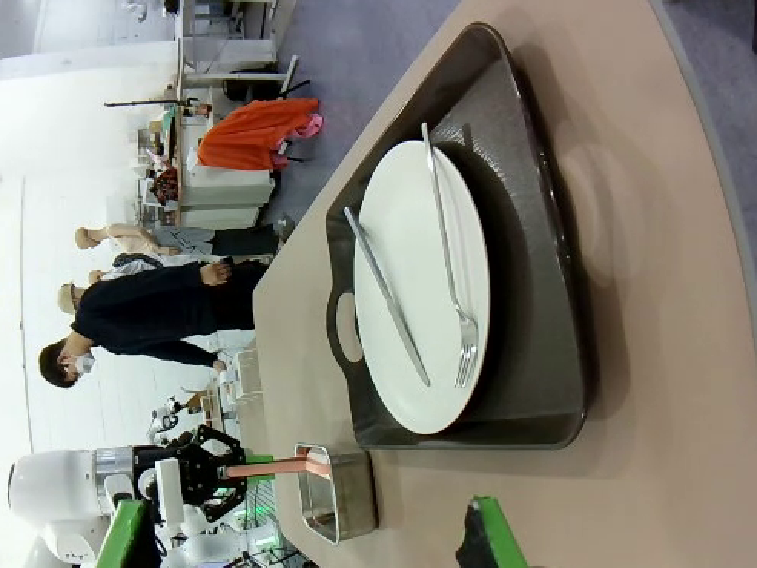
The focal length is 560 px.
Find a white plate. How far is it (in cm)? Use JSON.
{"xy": [398, 217], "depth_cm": 51.1}
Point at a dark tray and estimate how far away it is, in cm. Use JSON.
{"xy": [527, 402], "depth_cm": 37.6}
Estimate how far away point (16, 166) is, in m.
4.009
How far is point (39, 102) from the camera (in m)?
3.474
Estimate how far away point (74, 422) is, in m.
4.241
